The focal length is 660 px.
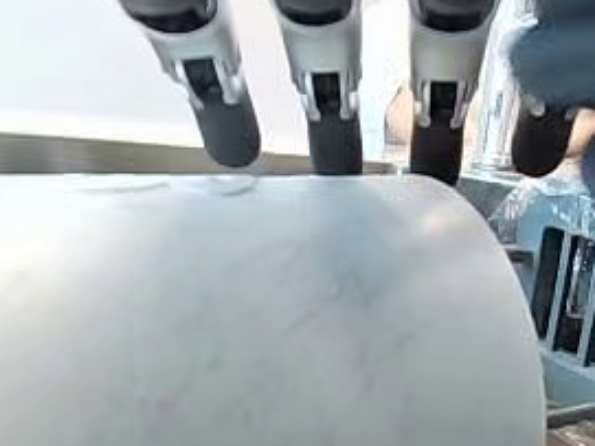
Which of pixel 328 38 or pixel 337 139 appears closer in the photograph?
pixel 328 38

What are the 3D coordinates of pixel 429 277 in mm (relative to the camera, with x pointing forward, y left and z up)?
(102, -21, -9)

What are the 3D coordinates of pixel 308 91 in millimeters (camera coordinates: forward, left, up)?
(163, -4, 31)

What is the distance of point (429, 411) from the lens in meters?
0.093

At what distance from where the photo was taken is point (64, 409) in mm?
82

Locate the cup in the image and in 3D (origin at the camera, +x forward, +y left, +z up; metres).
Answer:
[88, 436], at (0.082, 0.023, -0.025)

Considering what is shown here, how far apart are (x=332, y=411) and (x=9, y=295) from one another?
0.041m

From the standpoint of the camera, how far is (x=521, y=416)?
0.098m

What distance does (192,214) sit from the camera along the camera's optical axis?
0.334 feet

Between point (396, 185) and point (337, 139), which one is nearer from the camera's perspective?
point (396, 185)

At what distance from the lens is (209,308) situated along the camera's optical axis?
0.299 feet

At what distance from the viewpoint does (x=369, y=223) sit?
0.108m

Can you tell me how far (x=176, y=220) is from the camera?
100 mm

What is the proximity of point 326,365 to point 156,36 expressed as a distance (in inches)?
2.70

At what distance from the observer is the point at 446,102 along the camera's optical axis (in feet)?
0.494

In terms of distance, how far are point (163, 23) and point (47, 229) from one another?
4.3 cm
